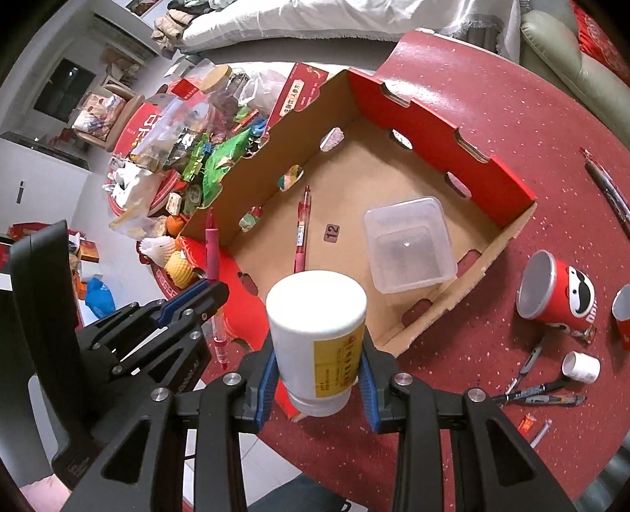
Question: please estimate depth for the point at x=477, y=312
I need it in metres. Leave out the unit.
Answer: 0.211

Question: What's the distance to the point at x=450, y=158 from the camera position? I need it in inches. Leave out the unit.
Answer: 8.1

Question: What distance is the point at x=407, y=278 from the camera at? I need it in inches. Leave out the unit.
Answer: 6.9

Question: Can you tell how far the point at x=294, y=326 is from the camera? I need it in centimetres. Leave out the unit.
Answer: 7.5

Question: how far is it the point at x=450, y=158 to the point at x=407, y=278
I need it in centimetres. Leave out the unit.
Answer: 13.6

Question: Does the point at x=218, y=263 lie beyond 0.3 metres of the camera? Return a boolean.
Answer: false

